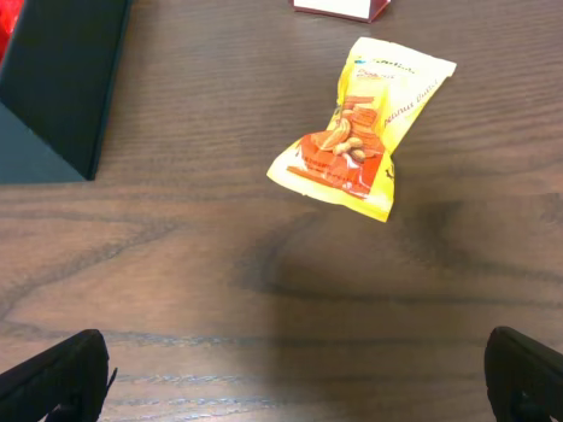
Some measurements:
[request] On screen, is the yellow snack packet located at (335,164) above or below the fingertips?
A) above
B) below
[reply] A
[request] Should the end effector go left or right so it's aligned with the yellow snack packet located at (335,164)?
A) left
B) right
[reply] B
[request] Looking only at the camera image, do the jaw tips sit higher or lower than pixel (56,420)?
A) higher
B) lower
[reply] A
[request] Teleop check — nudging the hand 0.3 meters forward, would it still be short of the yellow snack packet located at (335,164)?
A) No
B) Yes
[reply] A
